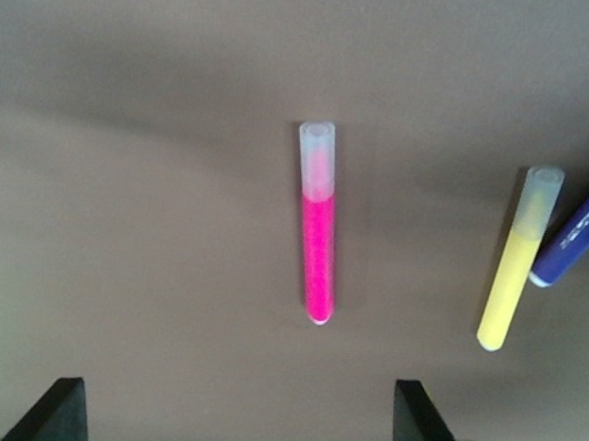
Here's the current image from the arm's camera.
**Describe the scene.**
Three markers lie on a plain grayish-brown surface: a pink one near the center, and a yellow one and a partly visible blue one on the right. The dark tips of a gripper show at the bottom of the picture.

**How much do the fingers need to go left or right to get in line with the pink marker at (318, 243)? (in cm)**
3.3 centimetres right

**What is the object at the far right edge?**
A blue marker, partly out of view.

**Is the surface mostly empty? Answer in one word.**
Yes

